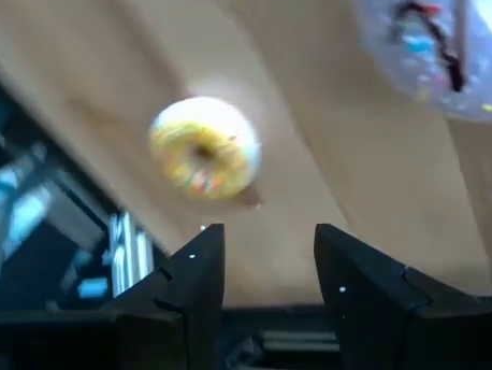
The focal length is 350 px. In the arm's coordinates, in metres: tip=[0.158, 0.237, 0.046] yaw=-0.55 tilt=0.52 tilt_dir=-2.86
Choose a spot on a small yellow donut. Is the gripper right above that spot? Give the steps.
Small yellow donut: at (205, 147)
Going straight down, the gripper lands at: (318, 132)
Gap right in the image: about -0.050 m
Gap up in the image: about -0.014 m
Image right, in the arm's axes = (cos(yaw), sin(yaw)) = (cos(-0.55), sin(-0.55)) = (0.853, -0.523)
Image up, in the arm's axes = (-sin(yaw), cos(yaw)) = (0.523, 0.853)
Move = gap right * image right + gap up * image up = -0.050 * (0.853, -0.523) + (-0.014) * (0.523, 0.853) = (-0.050, 0.014) m
Goal = tip + move = (0.158, 0.237) + (-0.050, 0.014) = (0.108, 0.251) m
Length of the move = sqrt((-0.050)^2 + 0.014^2) = 0.052 m
Lined up (within 0.02 m)? 0.052 >= 0.02, so no
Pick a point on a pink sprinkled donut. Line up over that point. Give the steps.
Pink sprinkled donut: at (478, 47)
Going straight down, the gripper lands at: (318, 132)
Gap right in the image: about 0.038 m
Gap up in the image: about 0.053 m
Image right, in the arm's axes = (cos(yaw), sin(yaw)) = (cos(-0.55), sin(-0.55)) = (0.853, -0.523)
Image up, in the arm's axes = (-sin(yaw), cos(yaw)) = (0.523, 0.853)
Move = gap right * image right + gap up * image up = 0.038 * (0.853, -0.523) + 0.053 * (0.523, 0.853) = (0.060, 0.025) m
Goal = tip + move = (0.158, 0.237) + (0.060, 0.025) = (0.218, 0.262) m
Length of the move = sqrt(0.060^2 + 0.025^2) = 0.065 m
Lined up to begin with (within 0.02 m)? 0.065 >= 0.02, so no
